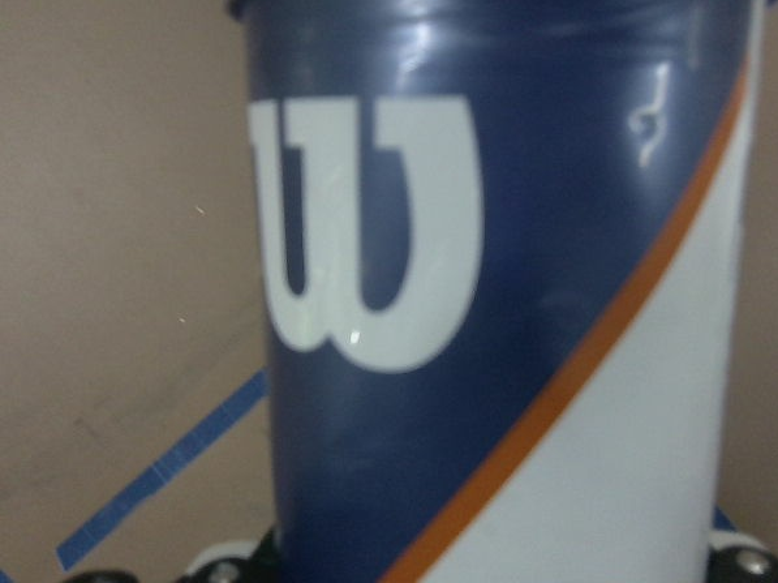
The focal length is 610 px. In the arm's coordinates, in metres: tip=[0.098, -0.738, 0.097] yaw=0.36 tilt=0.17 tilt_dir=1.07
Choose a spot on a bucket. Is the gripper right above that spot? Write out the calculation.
Bucket: pixel (499, 145)
Where the gripper would land: (420, 409)
Error right in the picture ≈ -0.011 m (measured in the arm's xy plane; from this camera angle, the point appears right of the landing spot)
Error up in the picture ≈ 0.073 m
Picture right, in the arm's axes = (cos(yaw), sin(yaw)) = (cos(0.36), sin(0.36)) = (0.936, 0.352)
Picture up, in the arm's axes = (-sin(yaw), cos(yaw)) = (-0.352, 0.936)
Move = error right × picture right + error up × picture up = -0.011 × (0.936, 0.352) + 0.073 × (-0.352, 0.936) = (-0.036, 0.064) m
New position = tip + move = (0.098, -0.738) + (-0.036, 0.064) = (0.062, -0.674) m
Distance to move = √((-0.036)² + 0.064²) = 0.073 m
Lined up (within 0.02 m)? 0.073 ≥ 0.02, so no
